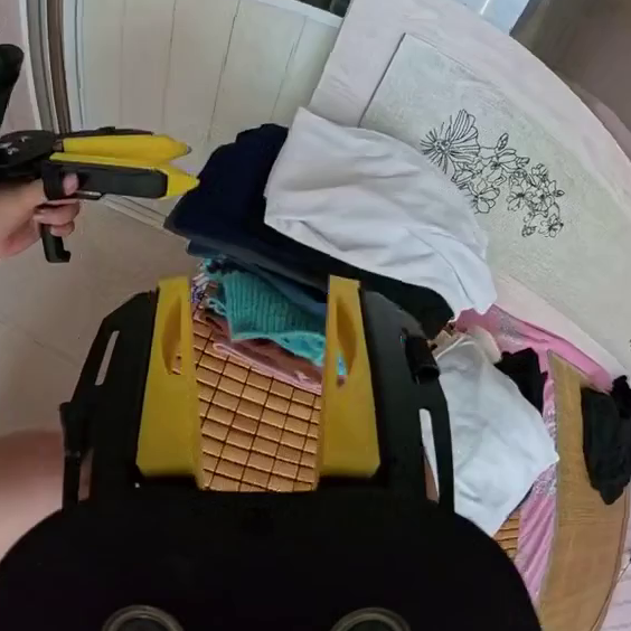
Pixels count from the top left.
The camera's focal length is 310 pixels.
(1) In terms of distance to the camera, which is greater: point (352, 497) or point (389, 17)? Reply in plain English.
Solution: Point (389, 17) sits farther back.
(2) Report the depth value at point (352, 47). Reply in plain English.
Solution: The depth is 0.41 metres.
(3) Point (410, 21) and point (499, 96): how much farther off is the second one? Reply in plain English.
Solution: Point (499, 96) is 0.07 metres farther back.
(4) Give the depth of point (461, 73) relative to the camera. Reply in plain English.
Solution: 0.41 metres.
(5) distance camera point (472, 76)
Reply in plain English.
Solution: The depth is 0.42 metres.
